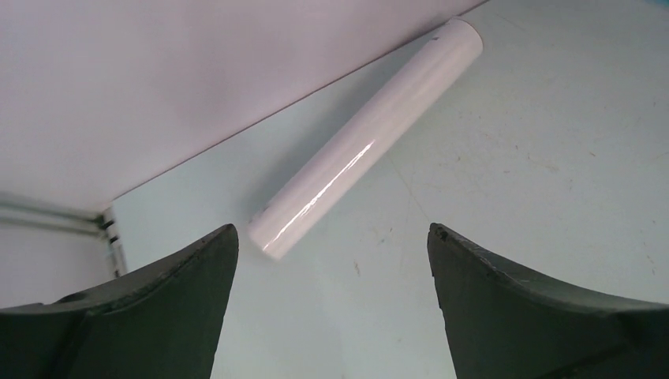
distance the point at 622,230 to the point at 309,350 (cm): 40
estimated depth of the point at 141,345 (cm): 8
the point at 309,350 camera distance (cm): 43
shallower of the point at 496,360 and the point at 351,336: point at 496,360
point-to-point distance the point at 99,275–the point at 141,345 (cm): 58
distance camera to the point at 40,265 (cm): 46
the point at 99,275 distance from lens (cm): 53
